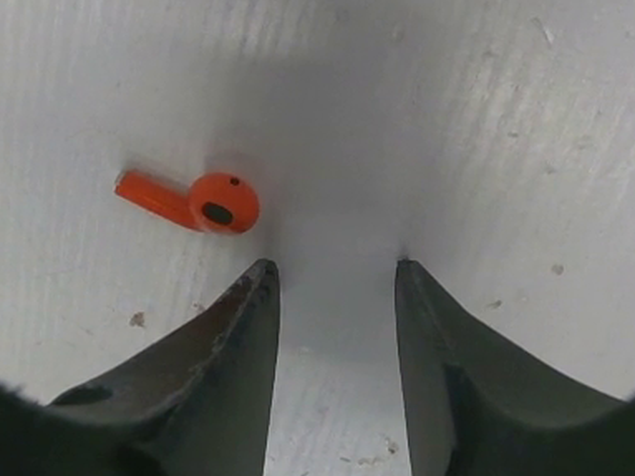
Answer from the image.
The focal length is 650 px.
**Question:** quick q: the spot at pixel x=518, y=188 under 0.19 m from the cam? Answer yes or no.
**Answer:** Yes.

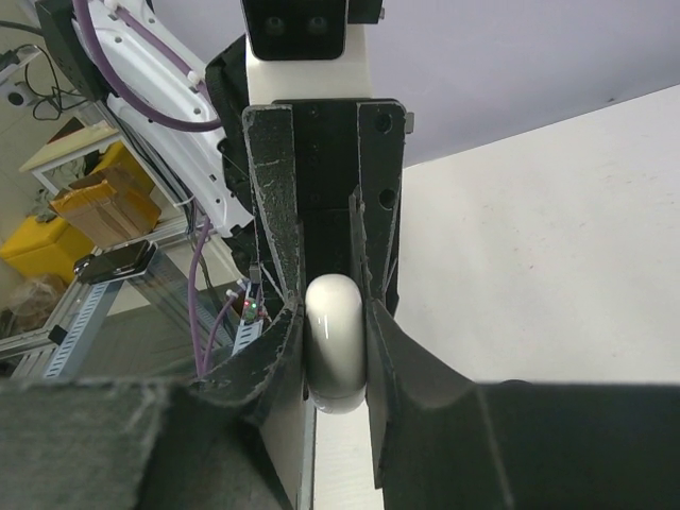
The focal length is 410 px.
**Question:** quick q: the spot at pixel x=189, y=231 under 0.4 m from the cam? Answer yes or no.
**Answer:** No.

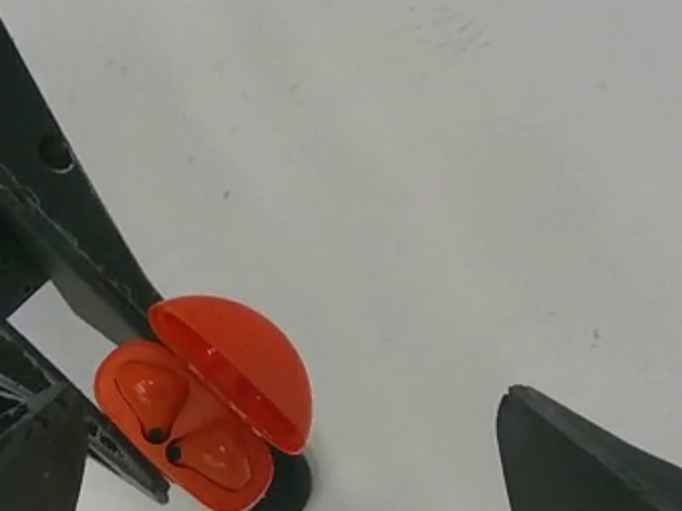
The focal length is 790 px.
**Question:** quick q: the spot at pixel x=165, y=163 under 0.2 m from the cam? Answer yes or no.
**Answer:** No.

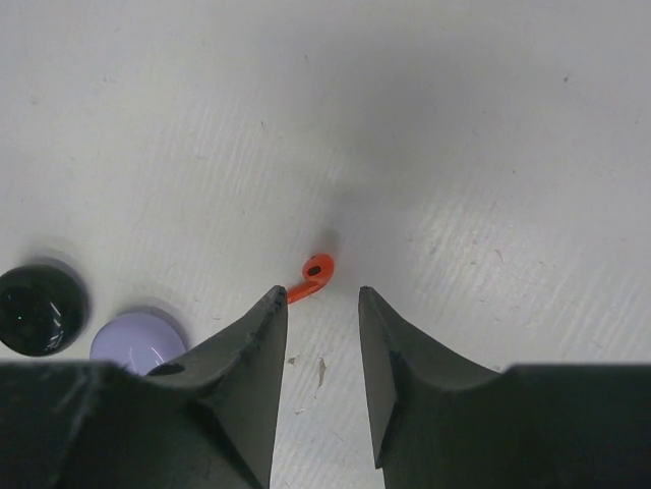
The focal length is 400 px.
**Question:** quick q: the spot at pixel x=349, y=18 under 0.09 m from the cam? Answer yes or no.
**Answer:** No.

